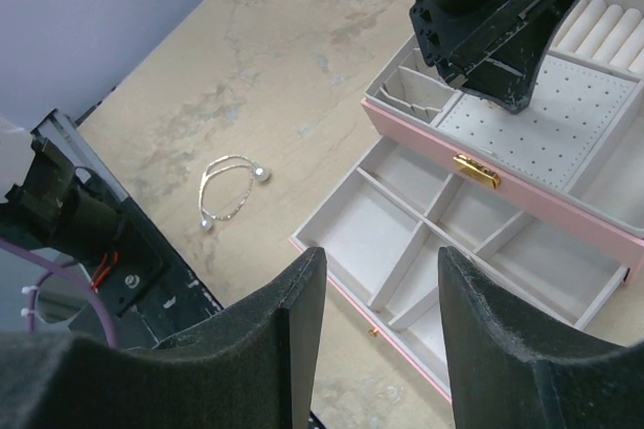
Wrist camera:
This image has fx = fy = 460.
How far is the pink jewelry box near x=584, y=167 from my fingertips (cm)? 18.3
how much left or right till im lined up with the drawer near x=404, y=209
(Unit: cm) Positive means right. +1.7
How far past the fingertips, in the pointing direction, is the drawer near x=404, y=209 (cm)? 15.2
